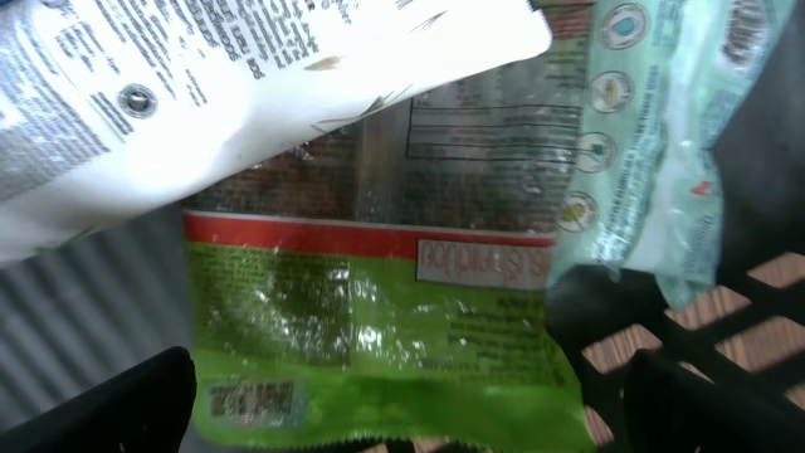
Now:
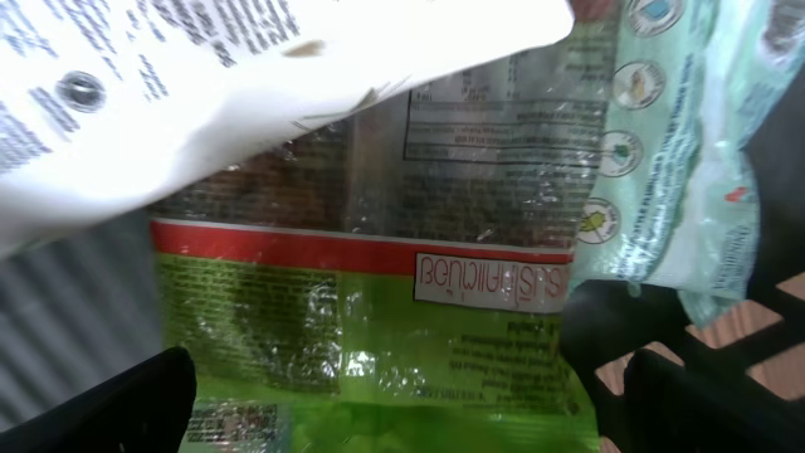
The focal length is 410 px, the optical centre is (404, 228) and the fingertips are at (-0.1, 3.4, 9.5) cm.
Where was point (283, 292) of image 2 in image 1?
[301, 275]
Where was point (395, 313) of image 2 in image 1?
[399, 292]
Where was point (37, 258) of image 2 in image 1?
[81, 250]
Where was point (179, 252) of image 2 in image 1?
[209, 240]
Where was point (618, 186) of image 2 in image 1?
[595, 181]
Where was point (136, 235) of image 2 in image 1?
[170, 230]
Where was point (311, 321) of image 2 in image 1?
[325, 300]
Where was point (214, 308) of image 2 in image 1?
[239, 290]
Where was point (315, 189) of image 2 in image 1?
[328, 184]
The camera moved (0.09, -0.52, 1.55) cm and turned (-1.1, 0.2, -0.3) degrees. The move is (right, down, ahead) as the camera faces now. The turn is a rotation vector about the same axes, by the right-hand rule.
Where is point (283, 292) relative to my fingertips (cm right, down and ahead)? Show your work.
Match in image 1: (301, 275)
Lens distortion: small
Corrected for the turn = (301, 275) rotated by (1.1, -0.2, 0.3) degrees = (299, 267)
Disparity in y = 267 - 292 = -25 px
Pixels from centre = 267 - 228 = 39 px
Depth = (focal length * move down - pixels from centre * move ahead) / disparity = (410 * (-0.52) - 39 * 1.55) / (-25) = (-213.2 - 60.45) / (-25) = -273.65 / (-25) = 10.9 cm
Right of the camera = (x - centre x) * depth / focal length = (283 - 404) * 10.9 / 410 = -3.2 cm
Down from the camera = (y - centre y) * depth / focal length = (292 - 228) * 10.9 / 410 = 1.7 cm
From the fingertips = (right, down, depth) - fingertips = (-3.2, 1.7, 10.9) - (-0.1, 3.4, 9.5) = (-3.1, -1.7, 1.4) cm
If I closed now, would that point be between the fingertips? no
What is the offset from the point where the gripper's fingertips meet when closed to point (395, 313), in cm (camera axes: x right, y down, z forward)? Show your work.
Match in image 1: (399, 292)
Lens distortion: small
Corrected for the turn = (399, 292) rotated by (1.1, -0.2, 0.3) degrees = (397, 284)
Disparity in y = 284 - 313 = -29 px
Pixels from centre = 284 - 228 = 56 px
Depth = (focal length * move down - pixels from centre * move ahead) / disparity = (410 * (-0.52) - 56 * 1.55) / (-29) = (-213.2 - 86.8) / (-29) = -300 / (-29) = 10.3 cm
Right of the camera = (x - centre x) * depth / focal length = (395 - 404) * 10.3 / 410 = -0.2 cm
Down from the camera = (y - centre y) * depth / focal length = (313 - 228) * 10.3 / 410 = 2.1 cm
From the fingertips = (right, down, depth) - fingertips = (-0.2, 2.1, 10.3) - (-0.1, 3.4, 9.5) = (-0.1, -1.3, 0.8) cm
If I closed now, would that point be between the fingertips? maybe
